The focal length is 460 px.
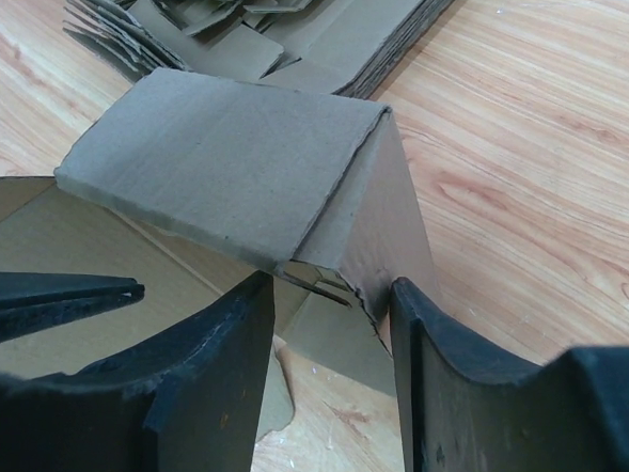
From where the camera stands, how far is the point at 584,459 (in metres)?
0.032

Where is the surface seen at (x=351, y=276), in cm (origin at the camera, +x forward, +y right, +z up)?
(10.8, 0.9, -0.9)

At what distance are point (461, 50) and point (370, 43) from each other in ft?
0.237

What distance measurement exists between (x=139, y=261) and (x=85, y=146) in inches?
2.33

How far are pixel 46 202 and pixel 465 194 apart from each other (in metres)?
0.236

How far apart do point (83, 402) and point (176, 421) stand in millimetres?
22

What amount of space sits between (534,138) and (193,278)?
234 millimetres

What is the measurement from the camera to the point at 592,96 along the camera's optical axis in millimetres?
292

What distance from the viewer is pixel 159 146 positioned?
13.4 cm

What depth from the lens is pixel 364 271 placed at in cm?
11.6

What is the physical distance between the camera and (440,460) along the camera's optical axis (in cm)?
6.6

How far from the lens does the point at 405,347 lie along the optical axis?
0.335 ft

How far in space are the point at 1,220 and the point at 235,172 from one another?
0.078 meters

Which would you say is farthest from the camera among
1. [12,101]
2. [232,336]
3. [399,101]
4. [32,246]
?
[12,101]

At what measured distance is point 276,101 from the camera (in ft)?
0.432

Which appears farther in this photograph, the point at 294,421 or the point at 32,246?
the point at 294,421

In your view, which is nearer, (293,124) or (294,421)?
(293,124)

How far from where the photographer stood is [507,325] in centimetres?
26.4

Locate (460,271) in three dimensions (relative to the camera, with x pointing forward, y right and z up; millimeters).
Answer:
(281, 92, -22)

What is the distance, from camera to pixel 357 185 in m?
0.112

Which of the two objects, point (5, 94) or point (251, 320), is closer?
point (251, 320)

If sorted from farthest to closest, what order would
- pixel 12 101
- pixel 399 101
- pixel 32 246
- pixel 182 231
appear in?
pixel 12 101 → pixel 399 101 → pixel 32 246 → pixel 182 231

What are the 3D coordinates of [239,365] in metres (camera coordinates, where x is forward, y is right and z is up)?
(0.103, -0.016, -0.029)
